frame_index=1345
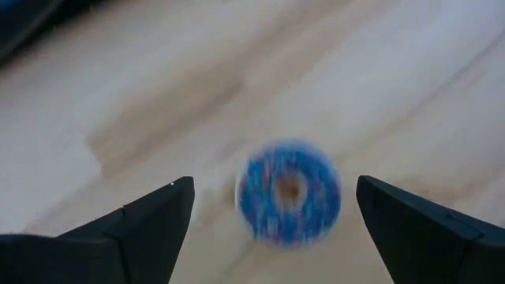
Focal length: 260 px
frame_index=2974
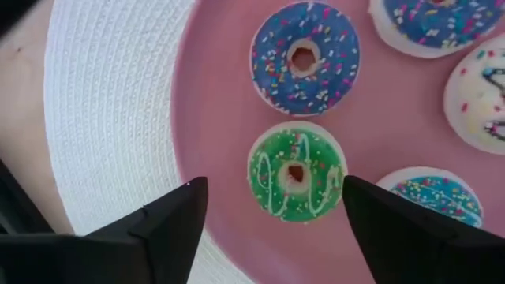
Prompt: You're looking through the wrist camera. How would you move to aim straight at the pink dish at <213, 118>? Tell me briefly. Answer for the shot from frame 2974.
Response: The offset is 3 cm left and 2 cm up.

